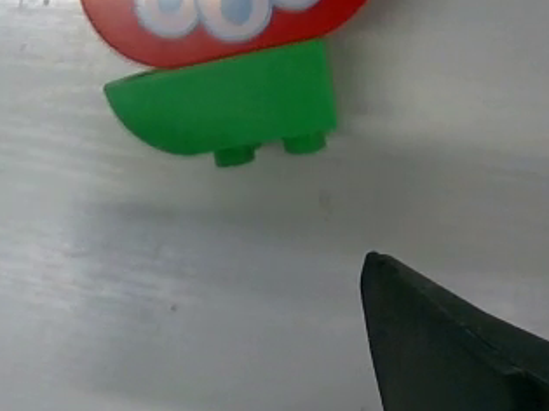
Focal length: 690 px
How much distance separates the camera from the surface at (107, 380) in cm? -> Around 19.9 centimetres.
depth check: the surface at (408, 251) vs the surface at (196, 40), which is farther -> The surface at (408, 251).
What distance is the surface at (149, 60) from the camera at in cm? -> Around 14.1 centimetres.
